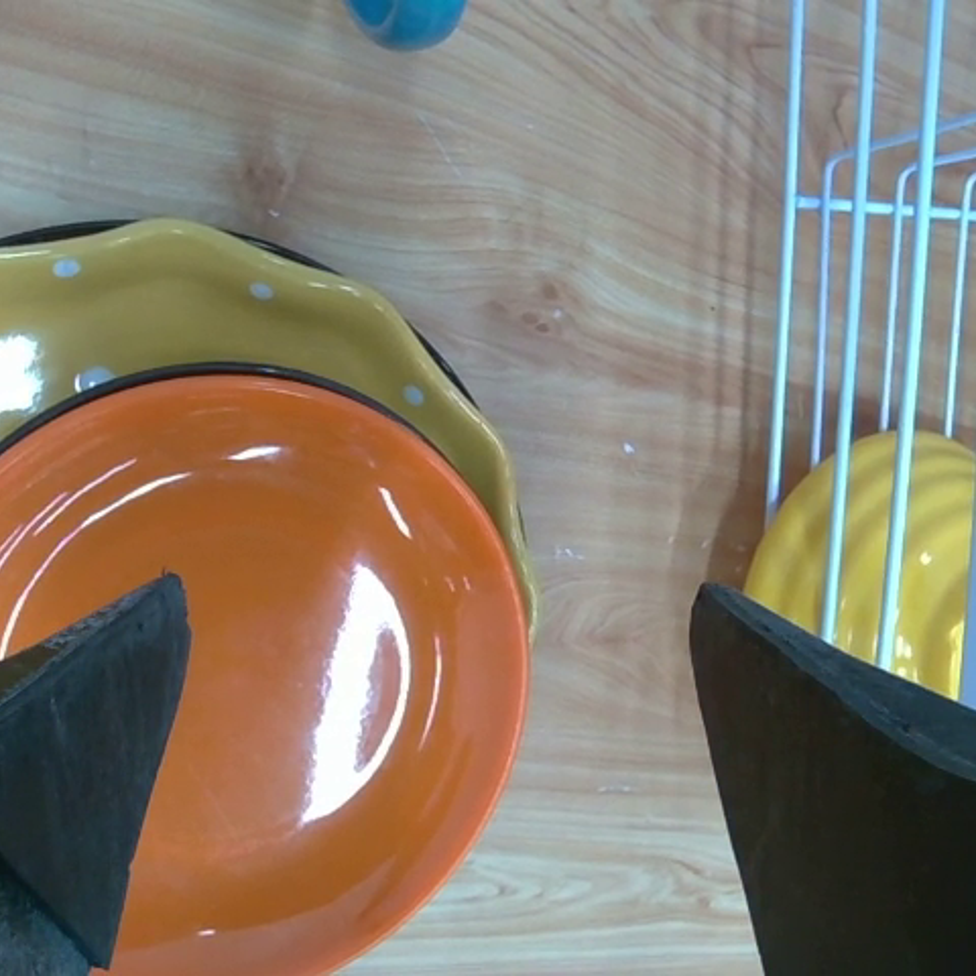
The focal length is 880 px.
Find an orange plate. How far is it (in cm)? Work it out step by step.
Location: (242, 482)
Endpoints: (21, 439), (438, 884)
Size in pixels = sqrt((438 - 21)^2 + (884 - 439)^2) = 610 px
Real size: about 15.0 cm
Depth = focal length * real size / size in pixels = 880 * 15.0 / 610 = 21.6 cm
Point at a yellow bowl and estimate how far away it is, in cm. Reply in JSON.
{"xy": [787, 574], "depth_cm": 27.3}
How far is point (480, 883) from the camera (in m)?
0.296
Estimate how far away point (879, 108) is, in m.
0.313
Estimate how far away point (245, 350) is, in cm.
22.1
